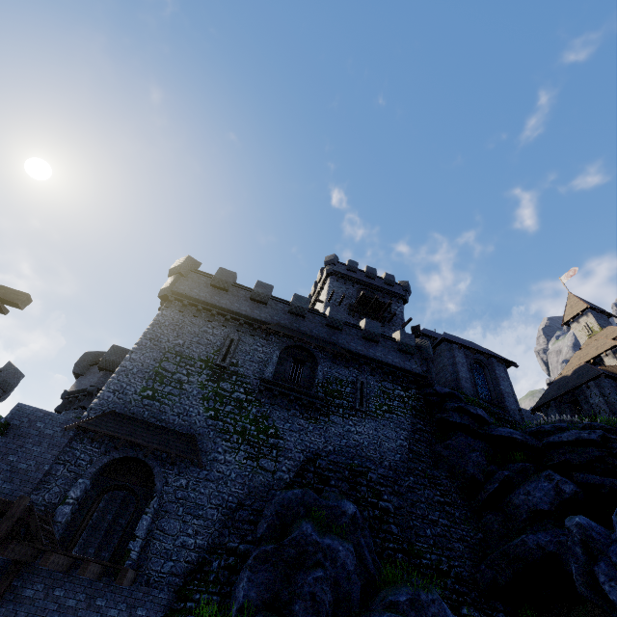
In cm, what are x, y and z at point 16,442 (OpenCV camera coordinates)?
(-1286, 593, 1360)

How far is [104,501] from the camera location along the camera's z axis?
17312 mm

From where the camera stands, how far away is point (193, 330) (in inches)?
795

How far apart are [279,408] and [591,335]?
142 ft

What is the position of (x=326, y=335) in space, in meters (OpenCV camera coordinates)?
(1.32, 2.03, 22.80)

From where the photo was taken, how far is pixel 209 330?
2056cm

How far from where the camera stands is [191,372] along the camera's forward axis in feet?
59.9

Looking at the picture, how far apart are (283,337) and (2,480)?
1513 cm

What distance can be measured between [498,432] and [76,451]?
2351 cm

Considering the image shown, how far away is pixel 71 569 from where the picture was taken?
459 inches

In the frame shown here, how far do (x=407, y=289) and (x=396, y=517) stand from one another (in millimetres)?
27751

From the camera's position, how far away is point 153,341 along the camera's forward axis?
18.8 m

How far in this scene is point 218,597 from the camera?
38.0 feet

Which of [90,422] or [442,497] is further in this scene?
[442,497]

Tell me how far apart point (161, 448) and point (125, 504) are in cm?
705

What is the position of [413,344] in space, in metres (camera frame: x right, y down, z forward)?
(8.21, 2.84, 24.22)

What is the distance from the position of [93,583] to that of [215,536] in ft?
14.6

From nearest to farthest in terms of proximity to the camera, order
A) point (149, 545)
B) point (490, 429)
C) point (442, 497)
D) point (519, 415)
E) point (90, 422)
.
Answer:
point (149, 545) → point (90, 422) → point (442, 497) → point (490, 429) → point (519, 415)

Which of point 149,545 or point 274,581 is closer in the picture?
point 274,581

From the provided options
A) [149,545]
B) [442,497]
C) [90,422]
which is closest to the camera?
[149,545]

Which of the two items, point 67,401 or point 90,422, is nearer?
point 90,422

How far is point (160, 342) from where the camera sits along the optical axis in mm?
18906

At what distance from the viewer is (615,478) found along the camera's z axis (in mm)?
16406
